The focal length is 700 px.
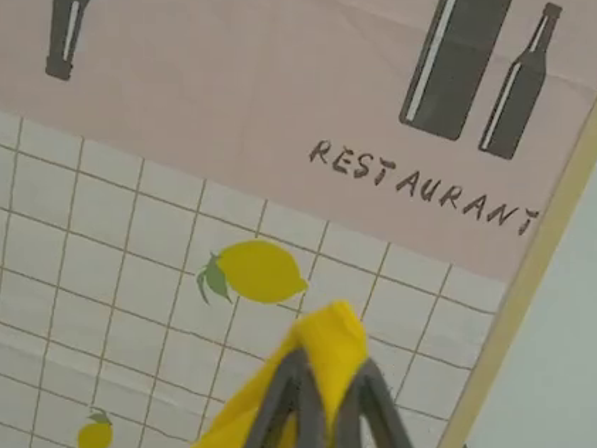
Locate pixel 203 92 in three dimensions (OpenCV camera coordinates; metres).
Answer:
(-0.067, -0.093, 0.521)

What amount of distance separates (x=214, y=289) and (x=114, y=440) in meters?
0.177

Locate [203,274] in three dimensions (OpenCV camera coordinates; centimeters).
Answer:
(-7.3, 4.1, 55.5)

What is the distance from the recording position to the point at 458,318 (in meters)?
0.532

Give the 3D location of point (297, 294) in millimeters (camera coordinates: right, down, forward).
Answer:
(1, 56, 548)

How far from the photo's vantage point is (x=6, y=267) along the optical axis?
22.82 inches

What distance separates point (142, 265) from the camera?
561 millimetres

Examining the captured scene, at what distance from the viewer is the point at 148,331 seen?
57.5 centimetres

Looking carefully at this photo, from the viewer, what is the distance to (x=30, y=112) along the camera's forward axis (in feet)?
1.780

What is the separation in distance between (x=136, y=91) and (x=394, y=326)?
0.859ft

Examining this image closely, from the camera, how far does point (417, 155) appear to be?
1.665 feet

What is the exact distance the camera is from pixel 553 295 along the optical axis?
702mm

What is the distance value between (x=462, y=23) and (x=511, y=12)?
31mm

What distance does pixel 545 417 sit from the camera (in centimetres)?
73.3

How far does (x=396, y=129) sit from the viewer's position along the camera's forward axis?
1.661ft

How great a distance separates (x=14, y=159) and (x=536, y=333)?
51.8 cm

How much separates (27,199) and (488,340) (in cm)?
37.8

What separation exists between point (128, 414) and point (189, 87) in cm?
28.3
